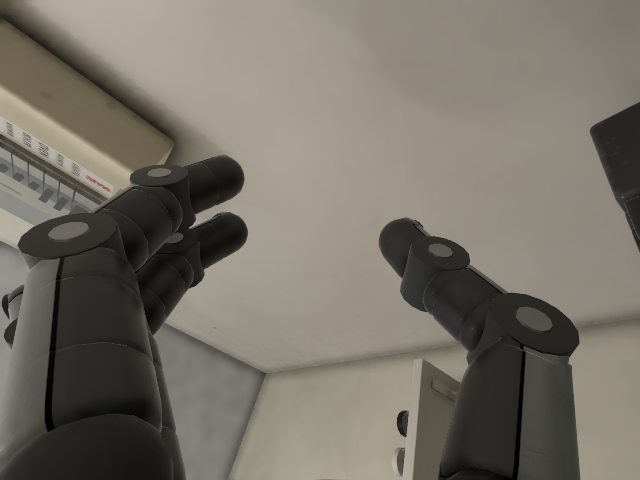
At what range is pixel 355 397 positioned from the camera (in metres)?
0.772

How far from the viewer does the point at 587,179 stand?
0.319m

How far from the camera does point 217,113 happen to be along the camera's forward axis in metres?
0.375

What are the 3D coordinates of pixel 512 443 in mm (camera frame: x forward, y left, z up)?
(60, -35, -37)

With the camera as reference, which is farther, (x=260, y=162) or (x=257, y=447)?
(x=257, y=447)

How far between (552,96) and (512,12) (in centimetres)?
7.7

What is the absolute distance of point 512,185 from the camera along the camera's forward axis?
34.6cm

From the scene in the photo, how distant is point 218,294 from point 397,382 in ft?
1.418

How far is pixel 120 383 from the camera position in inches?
1.77

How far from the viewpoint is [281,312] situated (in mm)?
743

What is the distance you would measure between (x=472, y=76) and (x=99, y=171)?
0.403 meters

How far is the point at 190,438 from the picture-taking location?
967 mm

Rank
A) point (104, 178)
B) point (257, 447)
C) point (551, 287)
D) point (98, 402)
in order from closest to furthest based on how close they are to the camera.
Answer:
1. point (98, 402)
2. point (104, 178)
3. point (551, 287)
4. point (257, 447)

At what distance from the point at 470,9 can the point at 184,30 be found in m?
0.247

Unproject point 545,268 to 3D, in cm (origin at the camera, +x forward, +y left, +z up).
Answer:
(42.4, -28.4, -3.6)

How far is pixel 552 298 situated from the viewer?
465 mm

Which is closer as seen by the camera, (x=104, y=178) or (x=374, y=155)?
(x=374, y=155)

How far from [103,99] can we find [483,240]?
48.0 centimetres

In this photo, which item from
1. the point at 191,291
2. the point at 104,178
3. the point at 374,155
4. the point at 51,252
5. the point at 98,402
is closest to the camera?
the point at 98,402

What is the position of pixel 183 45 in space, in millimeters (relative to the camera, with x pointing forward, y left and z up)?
(324, 132, 188)

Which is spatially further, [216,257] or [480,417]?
[216,257]

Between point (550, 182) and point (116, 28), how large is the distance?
0.453 metres

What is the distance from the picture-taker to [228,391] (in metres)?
1.076
